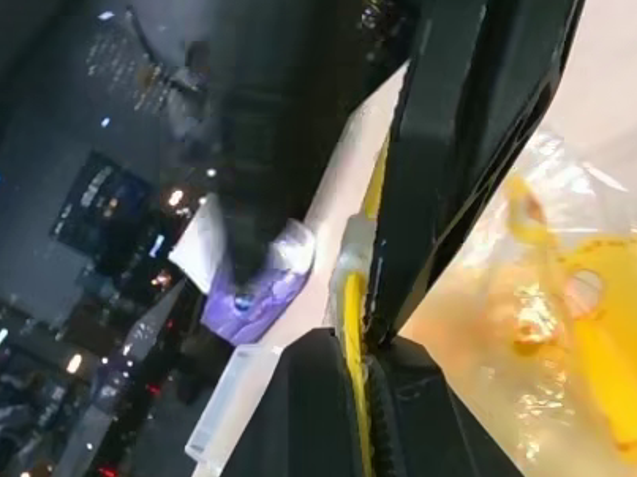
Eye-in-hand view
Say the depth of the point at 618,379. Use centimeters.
The point at 618,379 sits about 15.7 cm away.
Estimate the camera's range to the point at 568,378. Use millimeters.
The point at 568,378 sits about 155 mm away.
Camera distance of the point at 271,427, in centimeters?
I'd estimate 7.0 cm.
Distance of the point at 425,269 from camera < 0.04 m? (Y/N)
N
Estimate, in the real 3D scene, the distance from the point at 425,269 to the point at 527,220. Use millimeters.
They're about 85 mm apart.
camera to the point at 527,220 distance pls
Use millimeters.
I'd estimate 161 mm.
